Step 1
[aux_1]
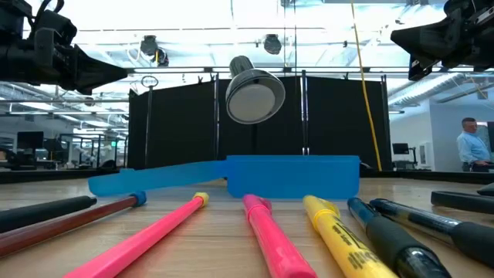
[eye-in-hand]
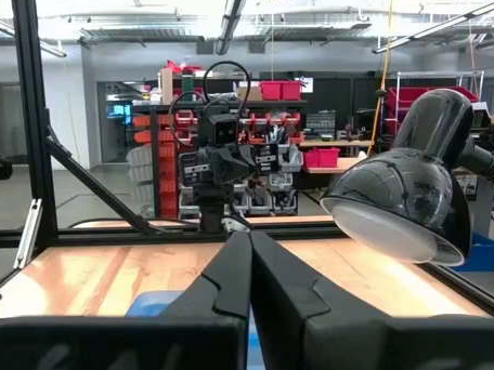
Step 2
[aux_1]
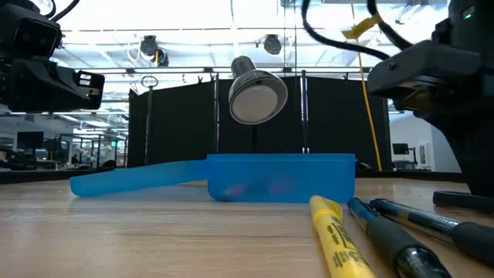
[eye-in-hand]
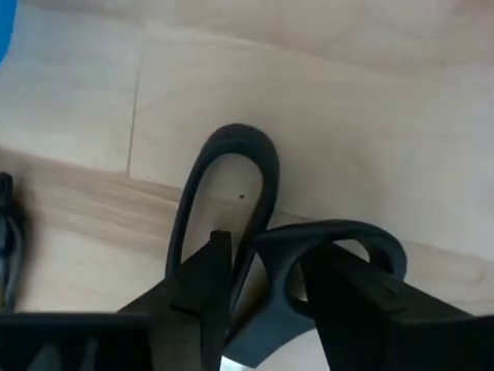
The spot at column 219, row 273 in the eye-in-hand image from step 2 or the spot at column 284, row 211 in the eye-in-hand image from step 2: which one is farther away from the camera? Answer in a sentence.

The spot at column 284, row 211 in the eye-in-hand image from step 2, it's more distant.

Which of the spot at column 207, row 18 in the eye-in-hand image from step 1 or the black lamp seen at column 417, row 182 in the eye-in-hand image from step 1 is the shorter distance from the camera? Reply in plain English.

Should be the black lamp seen at column 417, row 182 in the eye-in-hand image from step 1.

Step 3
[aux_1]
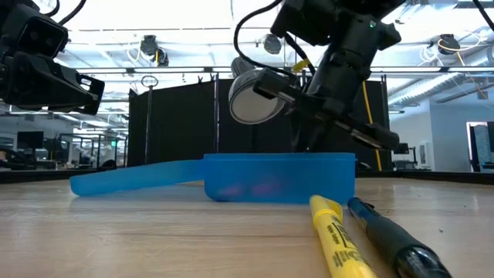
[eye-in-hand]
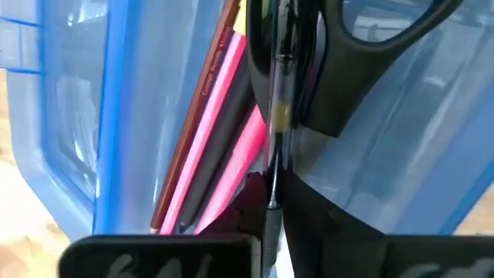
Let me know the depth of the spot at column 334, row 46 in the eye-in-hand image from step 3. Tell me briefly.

0.3 feet, roughly.

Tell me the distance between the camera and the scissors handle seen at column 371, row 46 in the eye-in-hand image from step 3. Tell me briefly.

0.3 feet, roughly.

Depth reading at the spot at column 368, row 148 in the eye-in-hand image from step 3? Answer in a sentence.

It's about 0.3 feet away.

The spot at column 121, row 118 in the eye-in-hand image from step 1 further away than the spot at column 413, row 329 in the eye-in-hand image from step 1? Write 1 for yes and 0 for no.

1

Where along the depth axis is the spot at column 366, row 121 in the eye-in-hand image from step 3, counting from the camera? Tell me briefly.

About 0.3 feet.

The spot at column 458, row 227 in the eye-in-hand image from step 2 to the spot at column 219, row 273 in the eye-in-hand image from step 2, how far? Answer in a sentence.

It's about 0.2 feet.

